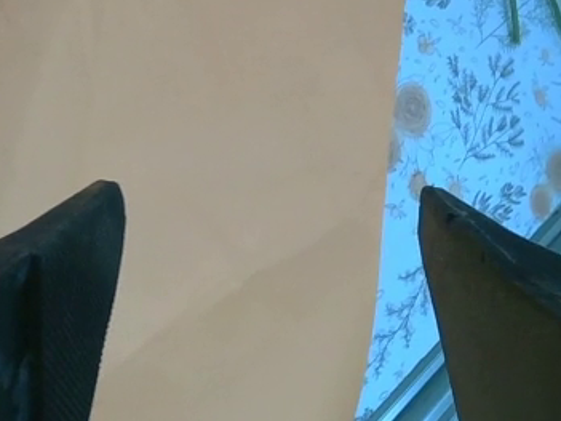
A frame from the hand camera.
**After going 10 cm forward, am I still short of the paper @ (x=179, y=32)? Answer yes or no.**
Yes.

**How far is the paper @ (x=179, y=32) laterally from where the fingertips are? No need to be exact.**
2 in left or so.

